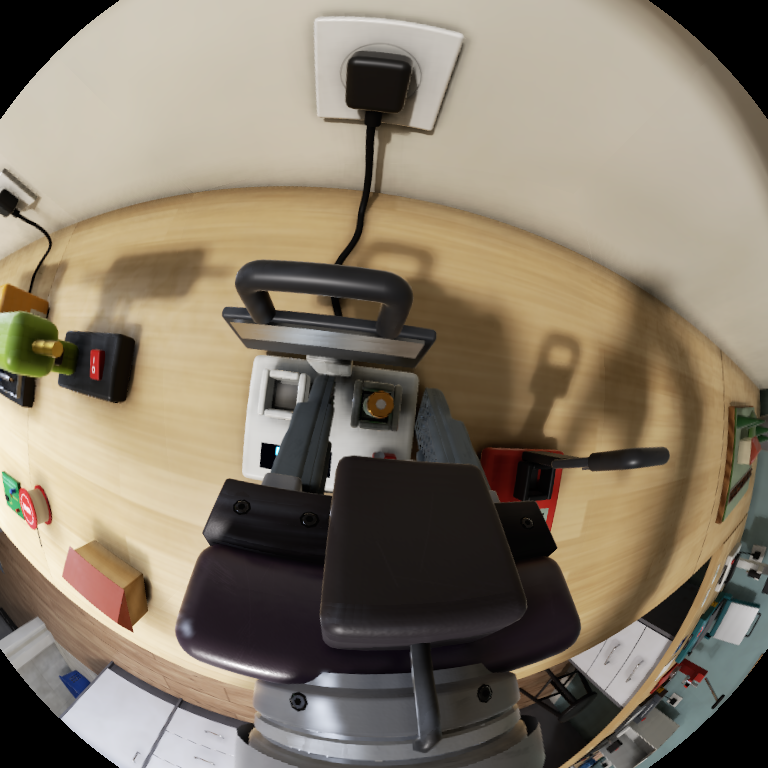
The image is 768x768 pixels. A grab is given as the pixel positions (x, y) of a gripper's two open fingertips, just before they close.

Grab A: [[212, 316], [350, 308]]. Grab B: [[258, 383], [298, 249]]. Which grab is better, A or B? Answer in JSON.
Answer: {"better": "B", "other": "finger_hits_object"}

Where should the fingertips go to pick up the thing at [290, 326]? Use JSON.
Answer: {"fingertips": [[307, 255], [359, 376]]}

